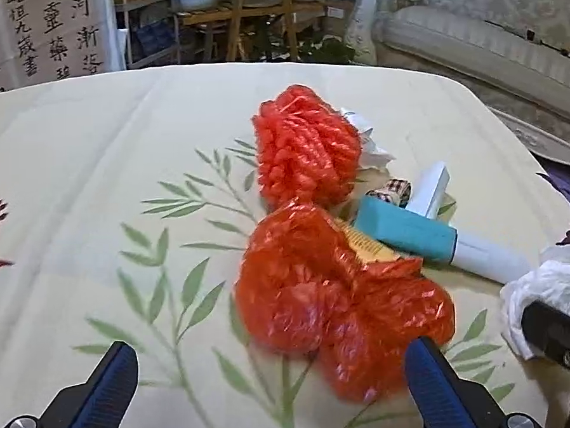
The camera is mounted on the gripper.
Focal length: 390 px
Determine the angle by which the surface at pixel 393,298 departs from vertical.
Approximately 70°.
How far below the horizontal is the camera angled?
Approximately 41°.
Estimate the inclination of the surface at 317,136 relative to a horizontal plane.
Approximately 16°.
